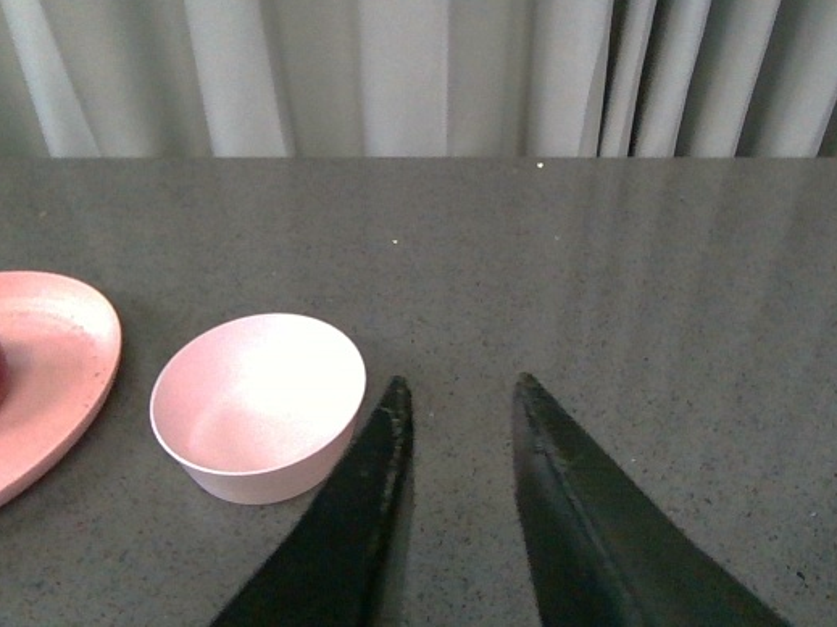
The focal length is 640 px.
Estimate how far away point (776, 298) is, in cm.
50.1
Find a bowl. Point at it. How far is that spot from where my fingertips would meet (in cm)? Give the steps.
Where the fingertips would meet: at (460, 392), depth ≈ 10.0 cm
Bowl: at (257, 400), depth ≈ 40.5 cm
Ahead = object depth - fingertip depth = 40.5 - 10.0 = 30.5 cm
Right of the fingertips ≈ -10.4 cm
Down from the fingertips ≈ 7.4 cm
Straight-line distance = √(ahead² + right² + down²) = √(30.5² + (-10.4)² + 7.4²) = 33.1 cm
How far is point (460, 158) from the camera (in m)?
0.709
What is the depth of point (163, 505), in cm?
35.0
